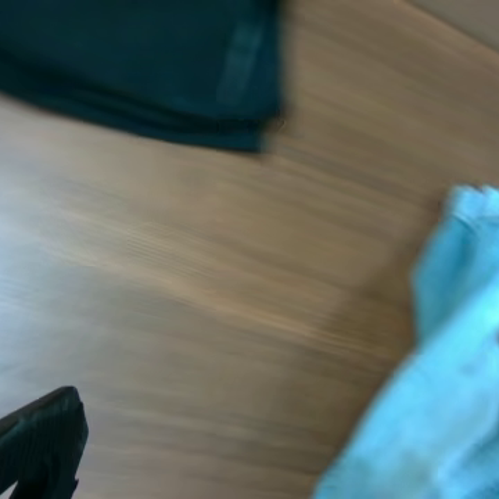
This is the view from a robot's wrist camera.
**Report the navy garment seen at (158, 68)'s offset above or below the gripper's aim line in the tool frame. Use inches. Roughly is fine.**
Up: 2 inches.

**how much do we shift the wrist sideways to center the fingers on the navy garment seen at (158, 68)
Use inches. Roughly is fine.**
Left: 4 inches.

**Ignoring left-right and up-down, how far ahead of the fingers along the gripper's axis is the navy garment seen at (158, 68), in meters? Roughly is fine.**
0.27 meters.

